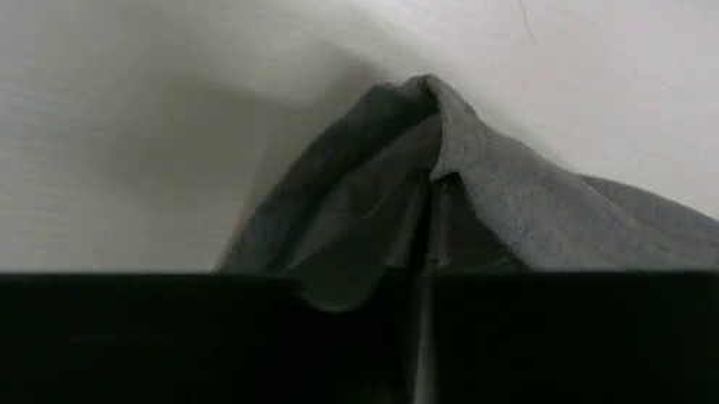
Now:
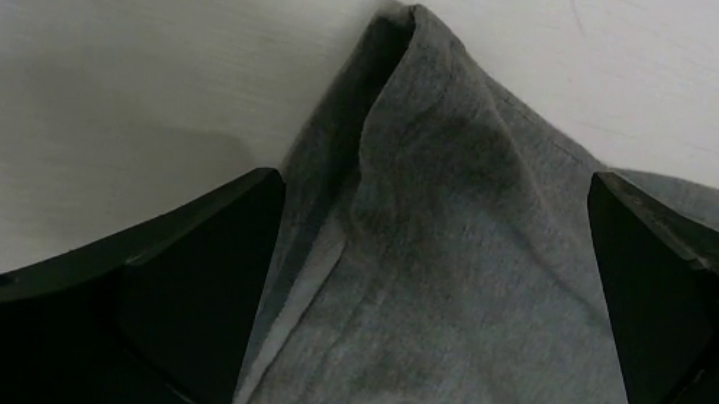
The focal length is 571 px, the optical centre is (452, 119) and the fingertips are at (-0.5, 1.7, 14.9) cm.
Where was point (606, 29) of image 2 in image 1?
[557, 41]
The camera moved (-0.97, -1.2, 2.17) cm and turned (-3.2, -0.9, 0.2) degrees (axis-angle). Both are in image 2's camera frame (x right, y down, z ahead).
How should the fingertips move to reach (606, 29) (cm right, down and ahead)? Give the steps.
Same point in image 1: (557, 41)
Lens distortion: small
Corrected for the turn = (557, 41) rotated by (3.2, 0.9, -0.2) degrees = (567, 8)
Shift in x = 567 − 606 = -39 px
Pixels from centre = 567 − 452 = 115 px
Depth = (focal length × move right − pixels from centre × move ahead) / shift = (571 × (-0.97) − 115 × 2.17) / (-39) = (-553.87 − 249.55) / (-39) = -803.42 / (-39) = 20.6 cm
Right of the camera = (x − centre x) × depth / focal length = (606 − 452) × 20.6 / 571 = 5.6 cm
Down from the camera = (y − centre y) × depth / focal length = (29 − 119) × 20.6 / 571 = -3.2 cm
From the fingertips = (right, down, depth) − fingertips = (5.6, -3.2, 20.6) − (-0.5, 1.7, 14.9) = (6.1, -4.9, 5.7) cm
Between the fingers? no
